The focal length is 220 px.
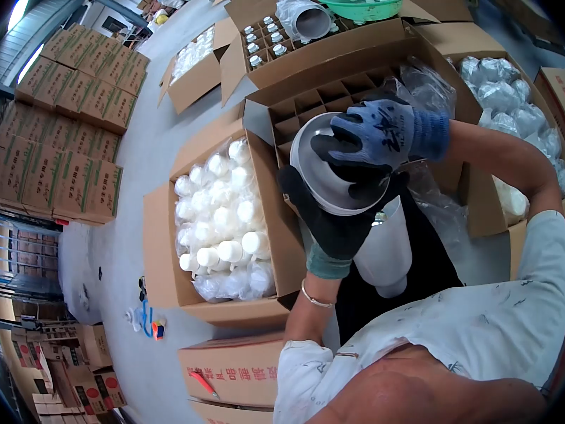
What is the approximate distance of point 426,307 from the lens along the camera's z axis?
0.292 meters

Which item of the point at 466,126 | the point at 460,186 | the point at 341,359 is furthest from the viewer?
the point at 460,186

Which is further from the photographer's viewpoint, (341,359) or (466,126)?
(341,359)

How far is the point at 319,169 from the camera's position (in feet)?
0.771

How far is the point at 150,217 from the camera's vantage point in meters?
1.038

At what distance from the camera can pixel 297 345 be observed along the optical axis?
0.314 meters

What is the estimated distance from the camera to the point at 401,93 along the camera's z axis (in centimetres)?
54.3

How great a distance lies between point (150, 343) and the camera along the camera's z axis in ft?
4.664

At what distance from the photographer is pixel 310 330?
319mm

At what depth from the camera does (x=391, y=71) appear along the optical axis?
0.702 metres

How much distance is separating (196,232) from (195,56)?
149.1 cm

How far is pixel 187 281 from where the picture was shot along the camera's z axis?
940 mm

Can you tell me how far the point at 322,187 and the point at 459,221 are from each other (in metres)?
0.706

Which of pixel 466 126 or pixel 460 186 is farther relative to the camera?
pixel 460 186

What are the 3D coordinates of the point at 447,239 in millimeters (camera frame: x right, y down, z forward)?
(582, 97, 593)

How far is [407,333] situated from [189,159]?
3.543ft

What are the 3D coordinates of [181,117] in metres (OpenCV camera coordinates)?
(-0.897, -0.845, 1.649)

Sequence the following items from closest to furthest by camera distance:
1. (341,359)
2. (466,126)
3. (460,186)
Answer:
(466,126) < (341,359) < (460,186)

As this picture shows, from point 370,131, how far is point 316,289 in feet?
0.751

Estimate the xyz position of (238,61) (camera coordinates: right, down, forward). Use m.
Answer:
(-0.194, -0.675, 0.786)

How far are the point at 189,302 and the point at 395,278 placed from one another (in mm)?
898

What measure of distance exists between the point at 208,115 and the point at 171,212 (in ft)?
2.806
